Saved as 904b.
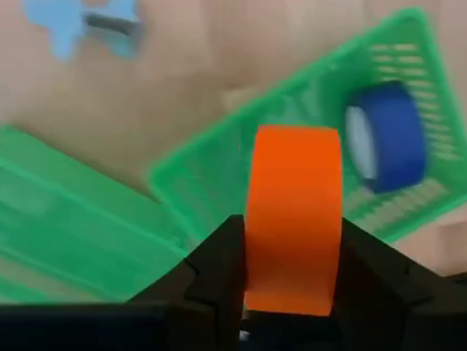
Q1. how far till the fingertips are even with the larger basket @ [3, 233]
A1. 11 centimetres.

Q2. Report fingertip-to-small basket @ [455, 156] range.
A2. 14 centimetres.

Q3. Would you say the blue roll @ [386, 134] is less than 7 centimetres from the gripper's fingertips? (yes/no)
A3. No.

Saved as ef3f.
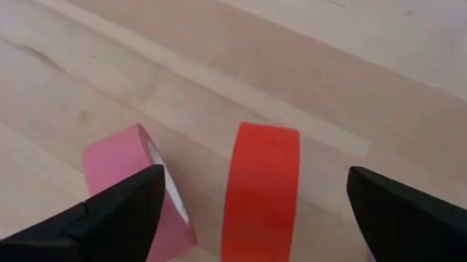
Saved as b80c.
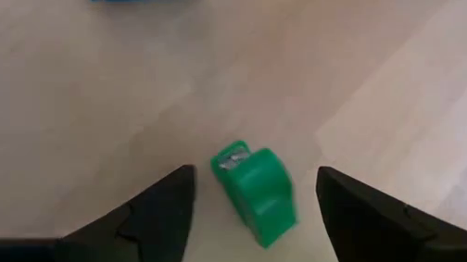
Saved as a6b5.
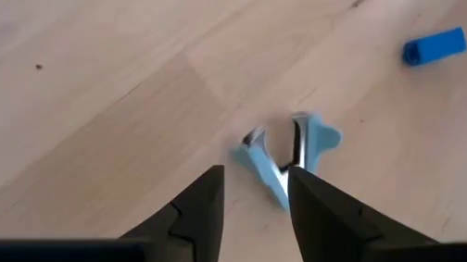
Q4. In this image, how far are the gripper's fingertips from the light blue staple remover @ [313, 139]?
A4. 8 centimetres.

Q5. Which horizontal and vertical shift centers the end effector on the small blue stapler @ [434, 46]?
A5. Right 12 centimetres, up 4 centimetres.

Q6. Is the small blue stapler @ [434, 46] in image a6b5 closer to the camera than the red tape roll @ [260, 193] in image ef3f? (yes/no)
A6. No.

